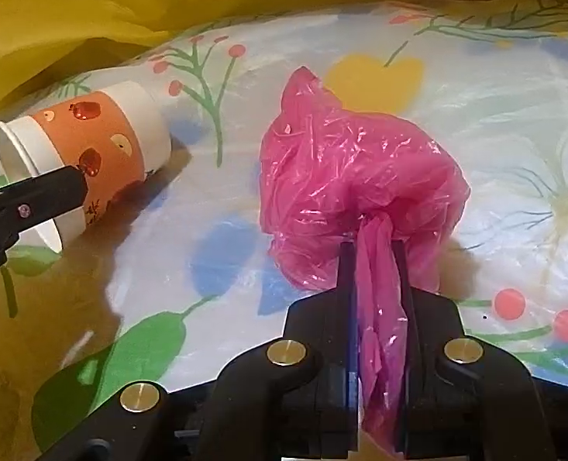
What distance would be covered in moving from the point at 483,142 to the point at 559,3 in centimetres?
15.3

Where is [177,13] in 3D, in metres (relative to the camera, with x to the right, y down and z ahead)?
(-0.086, -0.159, 0.331)

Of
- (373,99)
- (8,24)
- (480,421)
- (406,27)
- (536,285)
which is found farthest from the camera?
(8,24)

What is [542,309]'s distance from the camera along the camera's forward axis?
148mm

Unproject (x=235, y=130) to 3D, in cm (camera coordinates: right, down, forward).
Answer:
(-2.9, -5.6, 26.9)

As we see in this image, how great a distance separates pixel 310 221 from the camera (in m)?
0.122

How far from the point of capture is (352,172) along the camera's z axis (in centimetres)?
11.4

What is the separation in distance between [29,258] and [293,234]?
188 millimetres

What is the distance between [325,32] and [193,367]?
21.8 centimetres

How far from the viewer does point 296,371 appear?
0.079m

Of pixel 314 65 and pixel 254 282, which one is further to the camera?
pixel 314 65

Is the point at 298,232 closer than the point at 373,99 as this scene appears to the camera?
Yes

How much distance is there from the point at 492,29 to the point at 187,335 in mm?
232

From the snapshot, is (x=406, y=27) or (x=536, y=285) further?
(x=406, y=27)

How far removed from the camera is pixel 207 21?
0.328 metres

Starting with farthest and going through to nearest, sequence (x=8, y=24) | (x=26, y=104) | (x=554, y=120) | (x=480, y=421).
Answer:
(x=26, y=104), (x=8, y=24), (x=554, y=120), (x=480, y=421)

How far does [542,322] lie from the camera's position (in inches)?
5.73

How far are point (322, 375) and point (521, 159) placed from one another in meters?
0.152

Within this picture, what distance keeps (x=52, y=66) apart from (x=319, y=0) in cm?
22.5

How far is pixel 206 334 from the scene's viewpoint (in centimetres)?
18.6

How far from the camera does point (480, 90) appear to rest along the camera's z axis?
0.709 feet

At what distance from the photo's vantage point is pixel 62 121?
0.671 feet

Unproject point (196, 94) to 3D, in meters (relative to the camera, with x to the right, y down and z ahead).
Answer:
(-0.057, -0.083, 0.289)
